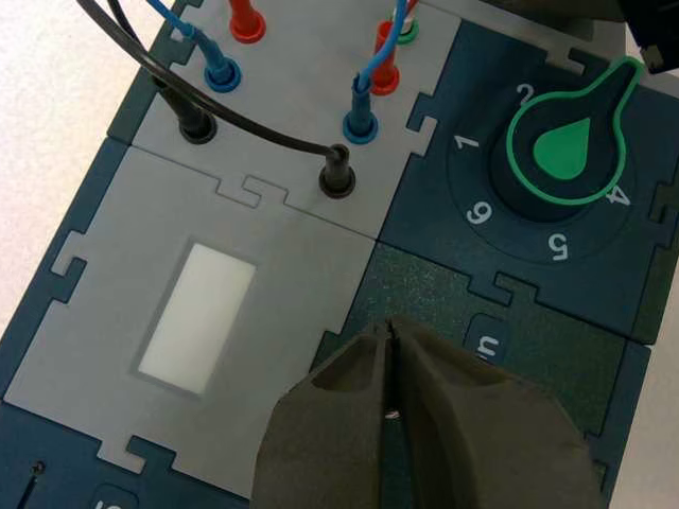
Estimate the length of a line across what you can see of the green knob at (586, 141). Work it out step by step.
Physical size ~ 3.8 cm
Opposite edges: (565, 93), (608, 191)
Apparent size = sqrt((608 - 565)**2 + (191 - 93)**2) = 107 px
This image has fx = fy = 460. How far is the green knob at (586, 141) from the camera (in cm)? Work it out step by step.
Distance from the camera = focal length * physical size / apparent size = 460 * 3.8 / 107 = 16.3 cm
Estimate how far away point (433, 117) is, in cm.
17.9
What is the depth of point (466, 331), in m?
0.166
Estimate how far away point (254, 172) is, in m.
0.172
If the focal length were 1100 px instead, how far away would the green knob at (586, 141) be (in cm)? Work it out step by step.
Distance from the camera = focal length * physical size / apparent size = 1100 * 3.8 / 107 = 39.1 cm
